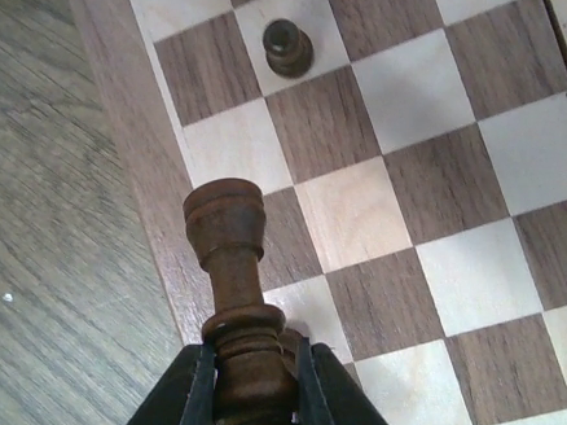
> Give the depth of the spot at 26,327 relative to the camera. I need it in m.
0.212
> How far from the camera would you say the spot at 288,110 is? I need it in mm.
164
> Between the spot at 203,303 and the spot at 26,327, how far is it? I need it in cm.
9.3
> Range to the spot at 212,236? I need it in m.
0.099
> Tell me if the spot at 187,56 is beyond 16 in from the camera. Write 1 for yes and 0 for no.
0
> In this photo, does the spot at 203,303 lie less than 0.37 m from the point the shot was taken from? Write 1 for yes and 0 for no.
1
